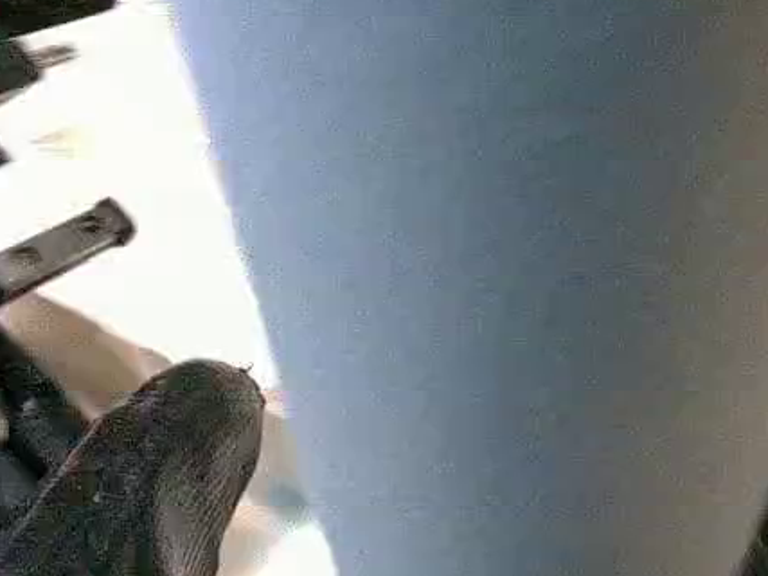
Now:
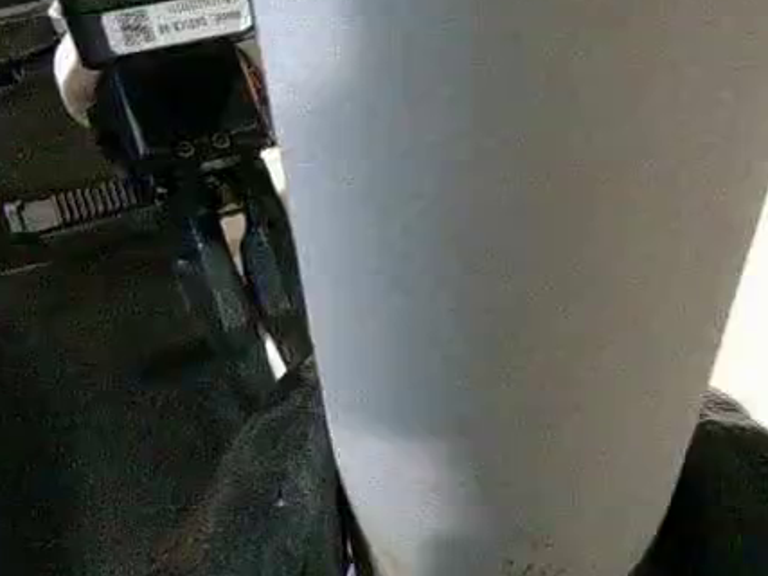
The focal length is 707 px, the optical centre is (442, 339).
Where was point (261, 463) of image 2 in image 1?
on the gripper
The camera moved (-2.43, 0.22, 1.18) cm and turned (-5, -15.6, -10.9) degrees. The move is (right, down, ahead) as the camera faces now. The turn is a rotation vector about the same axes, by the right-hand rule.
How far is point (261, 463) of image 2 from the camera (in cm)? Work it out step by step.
Match in image 1: it moves with the camera, so can't triangulate
Depth by eye ≈ 7.5 cm
